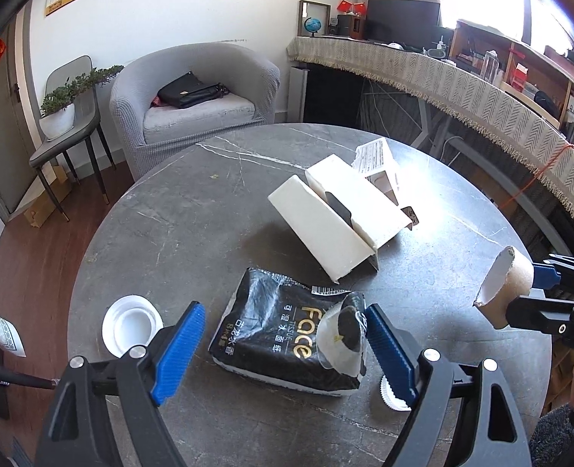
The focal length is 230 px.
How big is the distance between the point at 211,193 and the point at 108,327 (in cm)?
14.2

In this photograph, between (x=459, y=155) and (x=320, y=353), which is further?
(x=459, y=155)

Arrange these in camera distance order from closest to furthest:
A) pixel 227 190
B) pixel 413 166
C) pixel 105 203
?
1. pixel 227 190
2. pixel 413 166
3. pixel 105 203

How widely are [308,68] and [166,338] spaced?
1.57 meters

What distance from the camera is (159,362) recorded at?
6.3 cm

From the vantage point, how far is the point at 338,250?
12.8 cm

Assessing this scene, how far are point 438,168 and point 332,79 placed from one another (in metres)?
1.32

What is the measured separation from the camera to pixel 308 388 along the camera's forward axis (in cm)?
8.8

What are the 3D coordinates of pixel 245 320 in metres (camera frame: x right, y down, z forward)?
(-0.019, 0.040, 0.102)

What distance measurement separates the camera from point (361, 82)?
4.361ft

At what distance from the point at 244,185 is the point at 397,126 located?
1464 millimetres

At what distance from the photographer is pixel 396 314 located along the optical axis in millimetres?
132

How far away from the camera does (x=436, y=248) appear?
0.17 metres

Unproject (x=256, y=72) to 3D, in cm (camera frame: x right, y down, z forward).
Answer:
(-12.4, -68.4, 81.5)

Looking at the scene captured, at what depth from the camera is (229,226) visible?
0.575ft

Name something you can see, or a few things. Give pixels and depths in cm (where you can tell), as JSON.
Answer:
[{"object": "cloth-covered desk", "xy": [455, 82]}, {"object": "small ribbed white cap", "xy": [391, 398]}, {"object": "grey armchair", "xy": [202, 120], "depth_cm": 81.4}, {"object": "potted plant", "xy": [60, 104]}, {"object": "crumpled black tissue pack", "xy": [284, 332], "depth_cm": 9.9}, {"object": "white lid", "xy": [132, 325], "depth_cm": 11.0}]

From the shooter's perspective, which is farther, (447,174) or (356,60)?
(356,60)

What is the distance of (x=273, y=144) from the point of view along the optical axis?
0.27 meters
